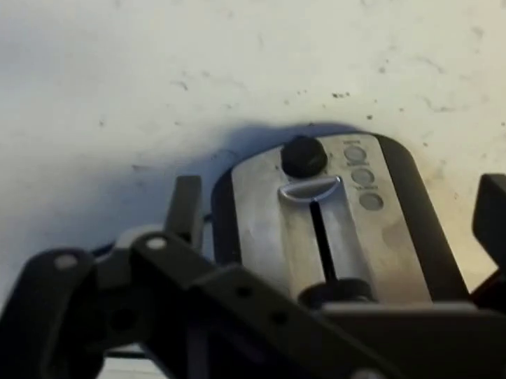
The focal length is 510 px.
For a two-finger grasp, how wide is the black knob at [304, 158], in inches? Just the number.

1.1

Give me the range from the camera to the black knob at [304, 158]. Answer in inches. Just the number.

12.9

